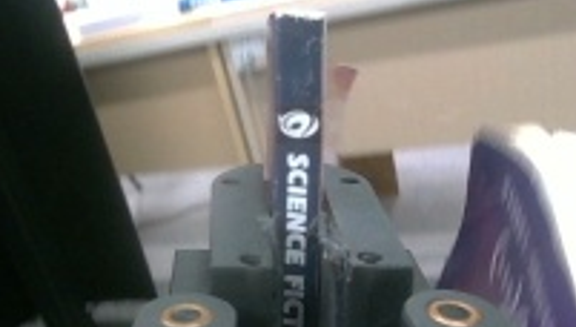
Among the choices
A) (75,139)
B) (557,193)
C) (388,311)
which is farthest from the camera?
(75,139)

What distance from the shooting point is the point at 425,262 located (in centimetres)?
168.1

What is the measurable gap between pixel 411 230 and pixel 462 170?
0.367 m

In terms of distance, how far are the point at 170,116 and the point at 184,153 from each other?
117mm

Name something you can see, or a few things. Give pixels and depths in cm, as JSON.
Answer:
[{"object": "thin magazine", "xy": [296, 185], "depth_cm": 8.9}]

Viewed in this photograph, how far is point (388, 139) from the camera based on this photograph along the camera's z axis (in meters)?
1.532

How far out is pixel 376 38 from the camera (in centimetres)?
141.3

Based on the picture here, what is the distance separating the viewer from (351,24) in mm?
1410

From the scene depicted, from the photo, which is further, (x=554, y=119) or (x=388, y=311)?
(x=554, y=119)

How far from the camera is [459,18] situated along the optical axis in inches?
53.13

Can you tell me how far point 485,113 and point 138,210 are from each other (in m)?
1.385

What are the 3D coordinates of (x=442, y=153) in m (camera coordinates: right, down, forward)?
(0.525, -0.034, 2.207)

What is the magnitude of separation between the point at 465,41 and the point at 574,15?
0.207 m

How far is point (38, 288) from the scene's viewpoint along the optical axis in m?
1.409

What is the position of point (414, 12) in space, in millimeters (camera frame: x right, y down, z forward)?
(264, -321, 1364)

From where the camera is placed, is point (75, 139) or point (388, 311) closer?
point (388, 311)

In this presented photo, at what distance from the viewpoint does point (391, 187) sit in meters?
2.020

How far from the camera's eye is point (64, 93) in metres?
1.216
